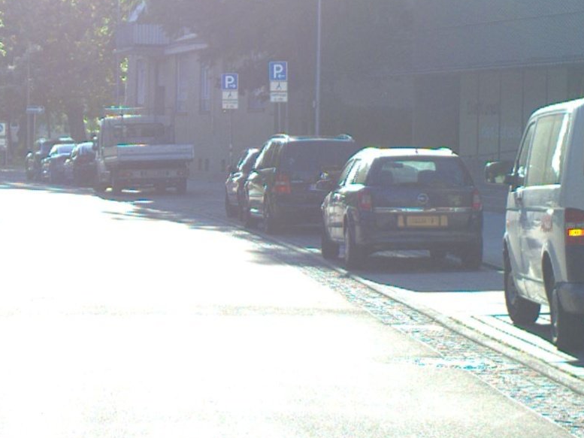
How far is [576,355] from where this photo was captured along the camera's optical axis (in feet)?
63.0

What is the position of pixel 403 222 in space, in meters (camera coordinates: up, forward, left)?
(-0.05, 31.64, -1.38)

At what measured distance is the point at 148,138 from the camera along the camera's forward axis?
69.7 metres

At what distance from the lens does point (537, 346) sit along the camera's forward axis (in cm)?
2024

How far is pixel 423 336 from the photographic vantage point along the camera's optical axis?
2103 cm

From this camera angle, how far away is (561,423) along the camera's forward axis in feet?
46.9

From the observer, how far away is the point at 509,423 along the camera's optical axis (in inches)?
558

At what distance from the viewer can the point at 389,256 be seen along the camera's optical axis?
33623mm

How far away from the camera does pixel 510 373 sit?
17983mm

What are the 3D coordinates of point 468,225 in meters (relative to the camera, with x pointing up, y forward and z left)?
(-0.07, 31.53, -2.16)

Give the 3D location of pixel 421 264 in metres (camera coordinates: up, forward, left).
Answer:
(-0.56, 31.82, -1.60)

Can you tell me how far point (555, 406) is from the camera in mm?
15422
